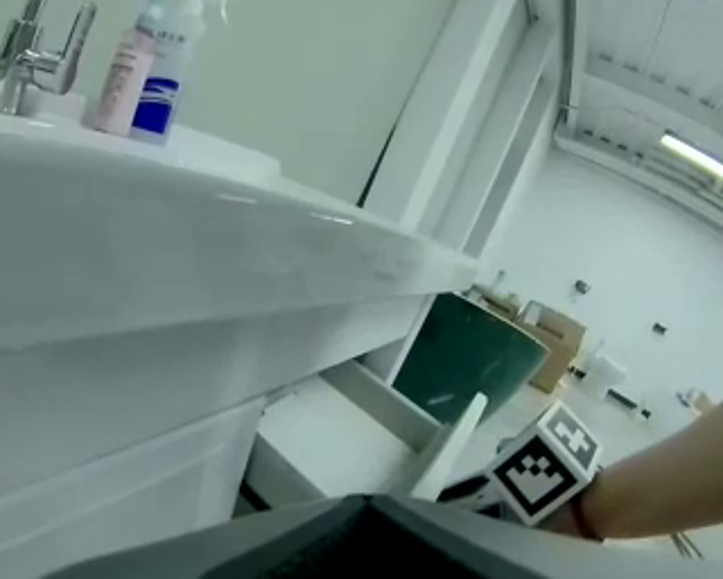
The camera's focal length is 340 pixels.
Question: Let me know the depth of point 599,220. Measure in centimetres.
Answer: I'd say 321.6 centimetres.

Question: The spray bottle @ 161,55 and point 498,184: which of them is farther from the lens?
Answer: Point 498,184 is farther.

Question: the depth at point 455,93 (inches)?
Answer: The depth is 51.2 inches.

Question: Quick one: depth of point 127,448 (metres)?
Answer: 0.145 metres from the camera.

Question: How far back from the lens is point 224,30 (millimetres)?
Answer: The camera is 657 millimetres from point 224,30.

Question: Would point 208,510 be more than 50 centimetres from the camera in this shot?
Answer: nope

